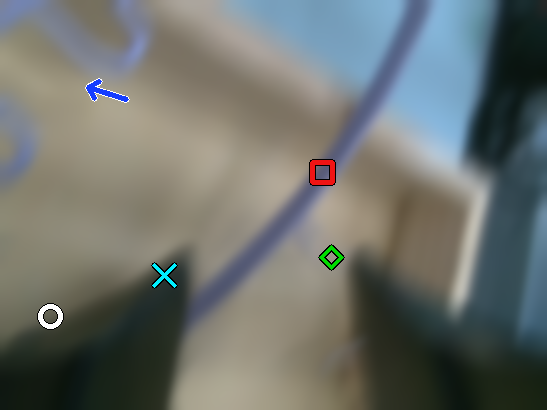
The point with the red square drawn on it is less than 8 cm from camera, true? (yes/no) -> no
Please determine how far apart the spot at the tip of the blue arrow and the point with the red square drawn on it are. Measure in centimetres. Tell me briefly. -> It comes to 10.0 cm.
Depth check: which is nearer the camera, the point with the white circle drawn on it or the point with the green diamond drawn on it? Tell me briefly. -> That would be the point with the white circle drawn on it.
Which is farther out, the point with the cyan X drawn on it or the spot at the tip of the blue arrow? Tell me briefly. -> The farther one is the spot at the tip of the blue arrow.
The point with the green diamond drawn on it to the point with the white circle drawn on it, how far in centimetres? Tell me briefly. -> It comes to 14.3 cm.
